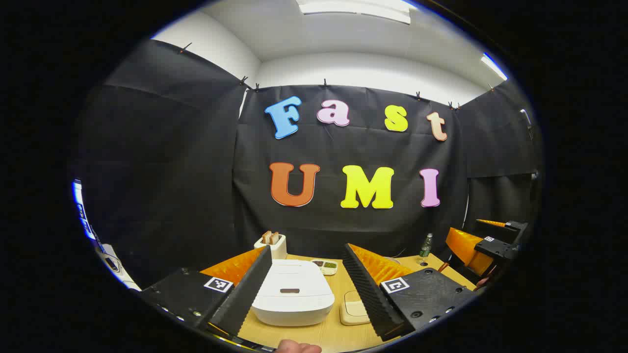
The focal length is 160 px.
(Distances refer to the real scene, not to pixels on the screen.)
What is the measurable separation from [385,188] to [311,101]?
797 millimetres

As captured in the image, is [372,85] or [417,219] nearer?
[417,219]

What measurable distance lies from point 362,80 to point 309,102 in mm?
676

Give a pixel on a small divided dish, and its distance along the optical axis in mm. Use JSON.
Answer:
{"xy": [324, 266], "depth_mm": 682}

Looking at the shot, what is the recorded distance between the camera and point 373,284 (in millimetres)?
74

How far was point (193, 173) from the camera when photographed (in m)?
0.657

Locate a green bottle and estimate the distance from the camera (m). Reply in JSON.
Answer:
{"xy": [425, 247], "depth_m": 0.609}

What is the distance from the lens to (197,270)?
0.575 m

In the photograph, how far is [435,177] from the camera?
0.794 m

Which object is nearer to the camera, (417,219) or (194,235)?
(194,235)

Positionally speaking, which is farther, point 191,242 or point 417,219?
point 417,219

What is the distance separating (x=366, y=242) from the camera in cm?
85.1

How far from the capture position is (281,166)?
931mm

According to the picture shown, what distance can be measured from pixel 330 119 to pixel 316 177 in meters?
0.426

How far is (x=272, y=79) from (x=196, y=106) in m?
0.935

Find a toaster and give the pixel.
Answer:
[271,243]

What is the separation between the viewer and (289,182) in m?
0.921

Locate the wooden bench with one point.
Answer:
[339,331]

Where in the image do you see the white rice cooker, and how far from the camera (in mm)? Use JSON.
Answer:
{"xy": [293, 293], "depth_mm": 300}

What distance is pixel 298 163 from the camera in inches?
36.63

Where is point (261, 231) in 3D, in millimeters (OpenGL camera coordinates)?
(-323, -371, -896)

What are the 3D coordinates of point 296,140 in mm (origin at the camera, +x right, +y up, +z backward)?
(-106, 268, -938)
